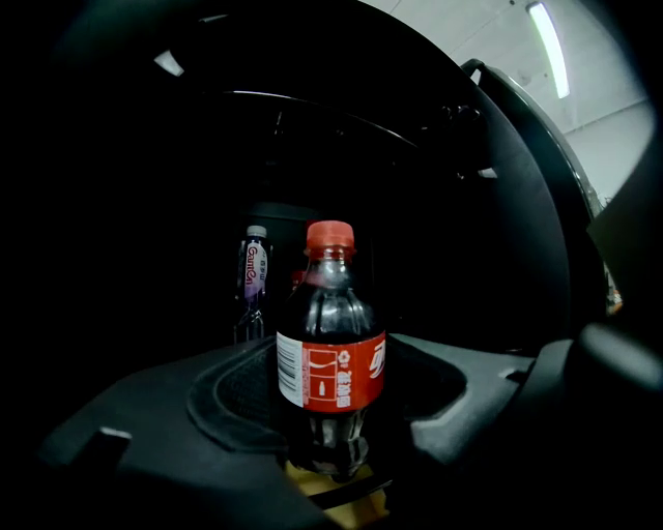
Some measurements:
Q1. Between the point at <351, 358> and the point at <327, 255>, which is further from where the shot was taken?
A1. The point at <327, 255>.

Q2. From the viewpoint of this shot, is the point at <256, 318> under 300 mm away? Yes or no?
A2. Yes.

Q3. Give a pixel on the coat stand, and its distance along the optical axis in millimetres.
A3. Not in frame.

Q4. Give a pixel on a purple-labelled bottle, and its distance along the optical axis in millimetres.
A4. <253, 276>, 211 mm

